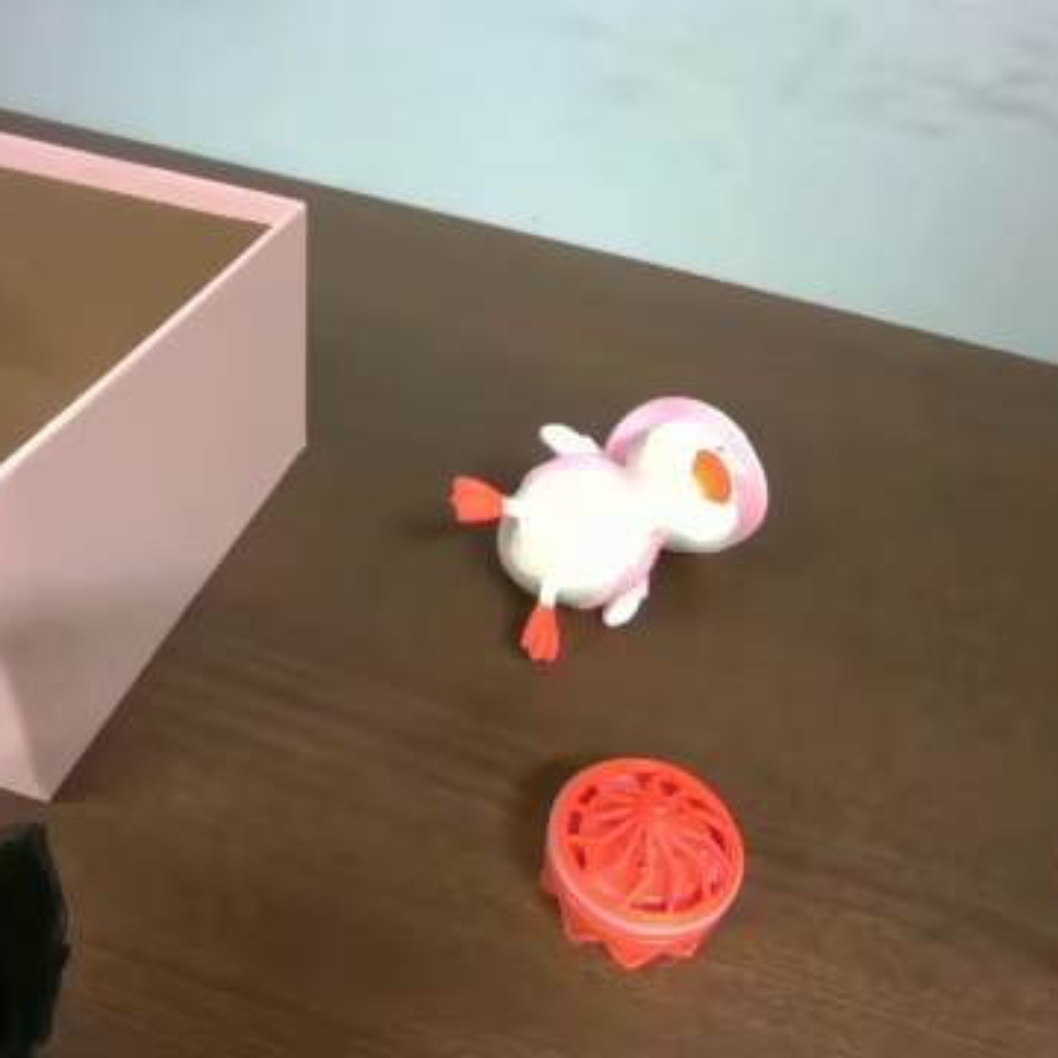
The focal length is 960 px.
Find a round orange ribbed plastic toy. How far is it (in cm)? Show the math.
Pixel: (639, 836)
Edges: (551, 819), (729, 903)
Span in pixels = sqrt((729 - 551)^2 + (903 - 819)^2) = 197 px
Actual span ≈ 4.9 cm
Distance = focal length * actual span / span in pixels = 960 * 4.9 / 197 = 23.9 cm
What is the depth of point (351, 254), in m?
0.547
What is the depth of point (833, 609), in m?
0.369
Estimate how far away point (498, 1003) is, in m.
0.233
